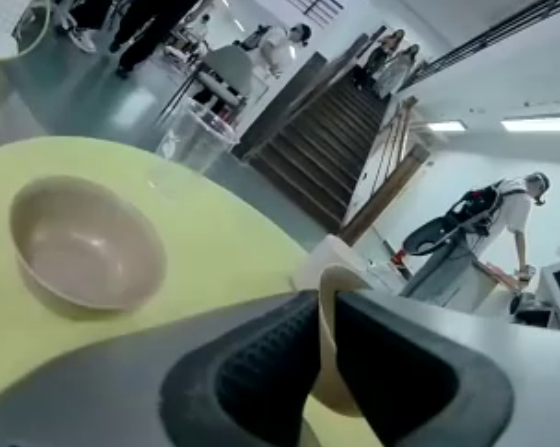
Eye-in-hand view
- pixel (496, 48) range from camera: 2.0 m
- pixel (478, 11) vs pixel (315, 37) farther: Pixel (478, 11)
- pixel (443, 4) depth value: 4.4 m
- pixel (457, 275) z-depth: 2.0 m
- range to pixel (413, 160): 2.4 m
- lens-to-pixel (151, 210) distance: 0.3 m
